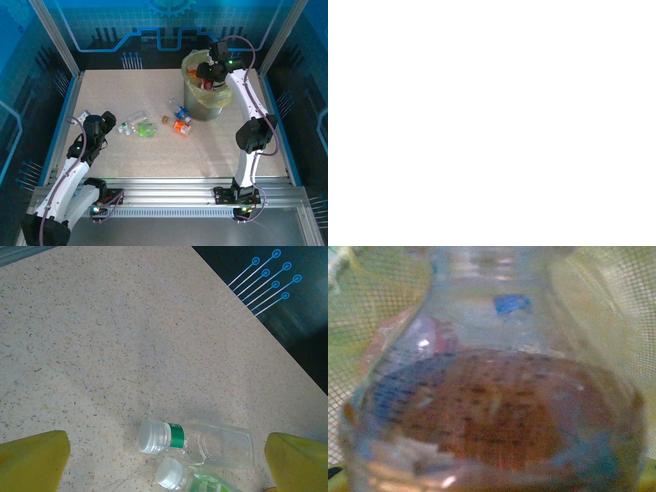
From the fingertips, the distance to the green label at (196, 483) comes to 0.199 m.
